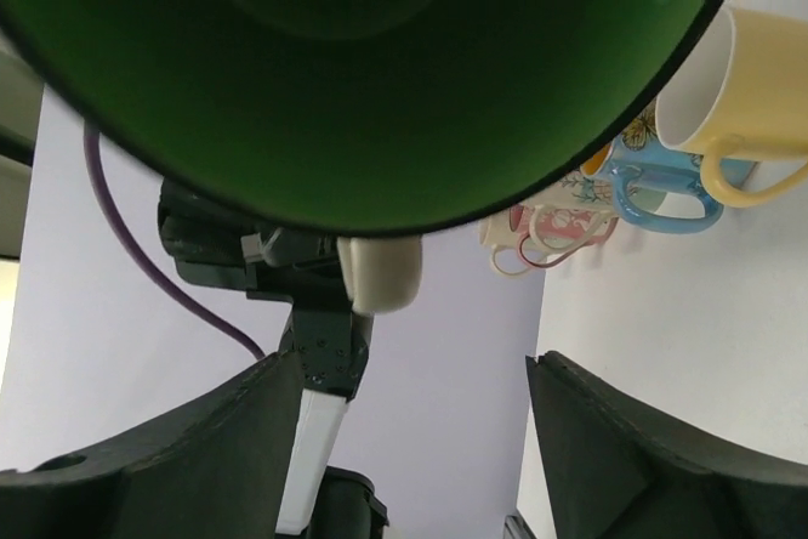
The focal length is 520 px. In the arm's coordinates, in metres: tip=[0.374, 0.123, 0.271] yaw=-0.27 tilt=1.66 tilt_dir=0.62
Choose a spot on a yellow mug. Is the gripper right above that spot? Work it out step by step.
Yellow mug: pixel (777, 94)
Spot straight below the gripper: right of the picture
Gap right in the picture ≈ 0.126 m (as if seen from straight overhead; perspective puts the point's pixel left of the landing spot)
Gap up in the picture ≈ 0.150 m
Picture right, in the arm's axes = (cos(yaw), sin(yaw)) = (cos(-0.27), sin(-0.27)) = (0.964, -0.267)
Picture up, in the arm's axes = (-sin(yaw), cos(yaw)) = (0.267, 0.964)
Move = gap right · picture right + gap up · picture up = 0.126 · (0.964, -0.267) + 0.150 · (0.267, 0.964) = (0.162, 0.111) m
Goal = tip + move = (0.374, 0.123) + (0.162, 0.111) = (0.536, 0.234) m
Distance to move = √(0.162² + 0.111²) = 0.196 m
Lined up (within 0.02 m)? 0.196 ≥ 0.02, so no
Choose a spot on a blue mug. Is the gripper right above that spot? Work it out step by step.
Blue mug: pixel (638, 164)
Spot straight below the gripper: right of the picture
Gap right in the picture ≈ 0.090 m (as if seen from straight overhead; perspective puts the point's pixel left of the landing spot)
Gap up in the picture ≈ 0.262 m
Picture right, in the arm's axes = (cos(yaw), sin(yaw)) = (cos(-0.27), sin(-0.27)) = (0.964, -0.267)
Picture up, in the arm's axes = (-sin(yaw), cos(yaw)) = (0.267, 0.964)
Move = gap right · picture right + gap up · picture up = 0.090 · (0.964, -0.267) + 0.262 · (0.267, 0.964) = (0.157, 0.229) m
Goal = tip + move = (0.374, 0.123) + (0.157, 0.229) = (0.531, 0.352) m
Distance to move = √(0.157² + 0.229²) = 0.278 m
Lined up (within 0.02 m)? 0.278 ≥ 0.02, so no
